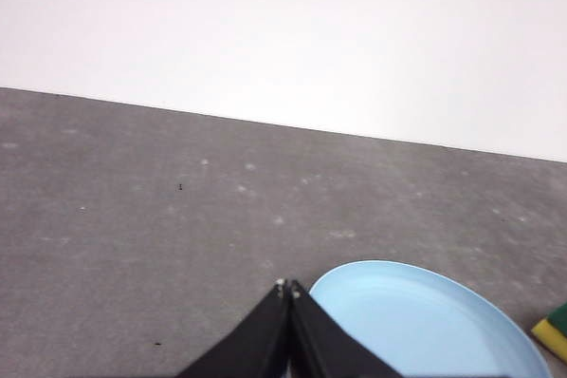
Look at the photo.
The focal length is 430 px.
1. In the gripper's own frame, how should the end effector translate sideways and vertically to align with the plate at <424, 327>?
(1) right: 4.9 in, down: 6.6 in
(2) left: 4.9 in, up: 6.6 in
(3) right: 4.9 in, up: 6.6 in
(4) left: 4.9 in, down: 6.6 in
(1) right: 4.9 in, down: 6.6 in
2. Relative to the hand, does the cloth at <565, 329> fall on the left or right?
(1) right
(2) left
(1) right
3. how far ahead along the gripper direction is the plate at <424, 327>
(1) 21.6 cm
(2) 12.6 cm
(1) 21.6 cm
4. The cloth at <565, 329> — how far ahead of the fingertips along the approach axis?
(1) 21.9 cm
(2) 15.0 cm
(1) 21.9 cm
